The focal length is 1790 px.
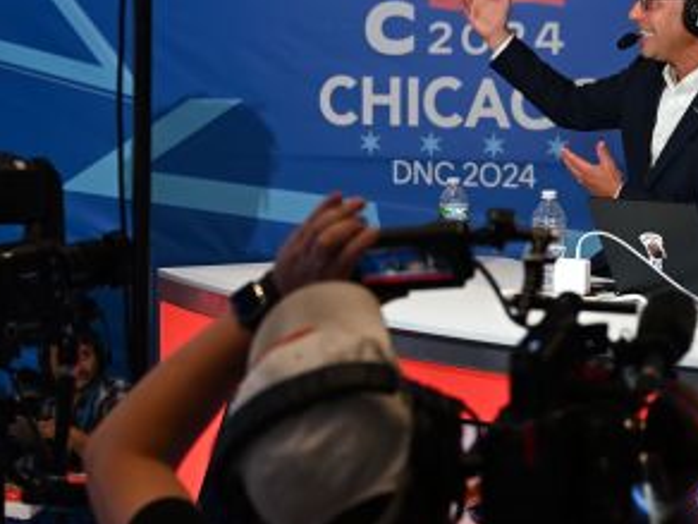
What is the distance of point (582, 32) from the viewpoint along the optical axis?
567cm

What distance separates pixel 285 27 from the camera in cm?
605

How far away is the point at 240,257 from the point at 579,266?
9.02 feet

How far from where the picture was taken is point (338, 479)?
3.69 ft

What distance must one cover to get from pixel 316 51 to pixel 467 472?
4894 mm

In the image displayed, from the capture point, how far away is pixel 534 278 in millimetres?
1514

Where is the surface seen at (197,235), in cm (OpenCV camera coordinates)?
(-53, -9, 627)

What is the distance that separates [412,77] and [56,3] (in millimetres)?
1348

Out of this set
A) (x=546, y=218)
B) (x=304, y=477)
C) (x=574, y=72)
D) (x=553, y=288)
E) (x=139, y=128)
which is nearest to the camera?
(x=304, y=477)

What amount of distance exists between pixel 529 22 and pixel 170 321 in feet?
6.60

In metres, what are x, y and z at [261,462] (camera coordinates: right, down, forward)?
(-0.06, 0.13, 1.14)

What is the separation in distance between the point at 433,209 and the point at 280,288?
15.1 ft

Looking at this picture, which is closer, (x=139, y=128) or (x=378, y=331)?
(x=378, y=331)

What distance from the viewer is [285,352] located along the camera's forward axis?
1174 millimetres

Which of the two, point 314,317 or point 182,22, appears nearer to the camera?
point 314,317

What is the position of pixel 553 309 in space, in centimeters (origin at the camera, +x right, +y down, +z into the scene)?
(16, 4, 137)

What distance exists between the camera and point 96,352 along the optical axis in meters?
2.01

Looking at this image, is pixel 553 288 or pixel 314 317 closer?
pixel 314 317

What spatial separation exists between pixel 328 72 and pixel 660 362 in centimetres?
470

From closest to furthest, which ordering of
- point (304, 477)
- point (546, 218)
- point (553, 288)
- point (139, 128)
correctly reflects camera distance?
point (304, 477), point (139, 128), point (553, 288), point (546, 218)

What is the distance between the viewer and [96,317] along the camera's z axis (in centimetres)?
209

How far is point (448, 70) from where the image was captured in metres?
5.84

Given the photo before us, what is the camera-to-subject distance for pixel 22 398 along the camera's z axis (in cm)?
201
